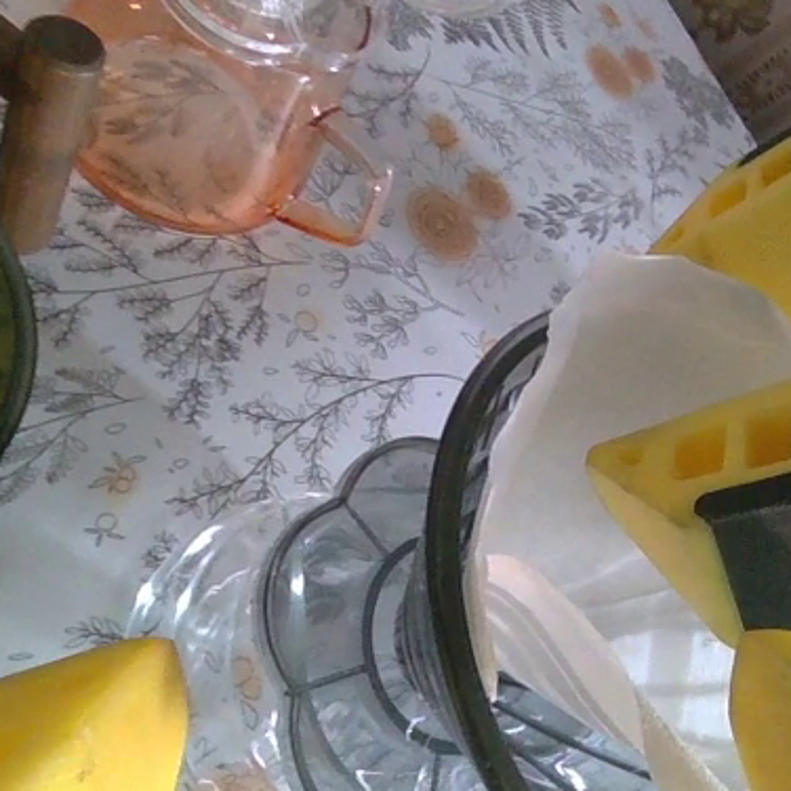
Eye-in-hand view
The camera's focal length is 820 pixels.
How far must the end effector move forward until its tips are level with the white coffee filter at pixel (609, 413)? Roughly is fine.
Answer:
It's 7 centimeters.
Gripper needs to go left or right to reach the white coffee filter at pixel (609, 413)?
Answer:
Easy: right.
